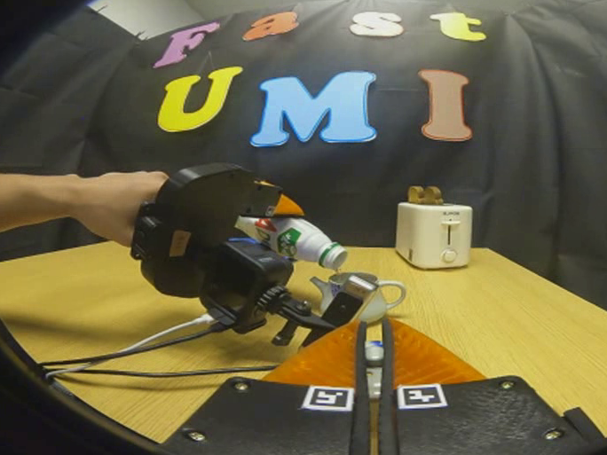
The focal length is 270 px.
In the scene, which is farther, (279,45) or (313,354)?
(279,45)

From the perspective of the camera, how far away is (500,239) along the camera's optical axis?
631 millimetres

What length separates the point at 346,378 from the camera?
0.08 m

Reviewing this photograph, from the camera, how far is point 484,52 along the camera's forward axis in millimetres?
558

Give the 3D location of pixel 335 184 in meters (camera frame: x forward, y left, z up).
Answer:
(0.730, -0.084, 0.133)

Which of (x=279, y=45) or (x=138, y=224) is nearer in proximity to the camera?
(x=138, y=224)

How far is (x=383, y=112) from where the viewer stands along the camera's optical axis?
673 mm

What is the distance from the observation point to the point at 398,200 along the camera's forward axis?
0.71 metres

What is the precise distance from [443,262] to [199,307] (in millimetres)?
472

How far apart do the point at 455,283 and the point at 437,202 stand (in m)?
0.25

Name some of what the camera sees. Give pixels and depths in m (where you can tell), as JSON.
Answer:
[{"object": "white toaster", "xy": [432, 233], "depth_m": 0.504}, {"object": "wooden table", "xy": [524, 327], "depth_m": 0.217}, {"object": "tilted bottle", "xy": [295, 239]}, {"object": "small white-and-blue teapot lid", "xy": [374, 352], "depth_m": 0.103}]

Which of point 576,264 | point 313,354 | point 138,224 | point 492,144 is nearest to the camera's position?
point 313,354

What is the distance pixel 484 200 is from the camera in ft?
2.15

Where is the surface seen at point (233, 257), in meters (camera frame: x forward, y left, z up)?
(0.204, 0.055, -0.026)

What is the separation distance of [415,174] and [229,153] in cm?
54.4

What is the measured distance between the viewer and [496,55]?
534 millimetres

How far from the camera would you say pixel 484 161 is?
0.64 meters

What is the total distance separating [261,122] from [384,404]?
2.594ft
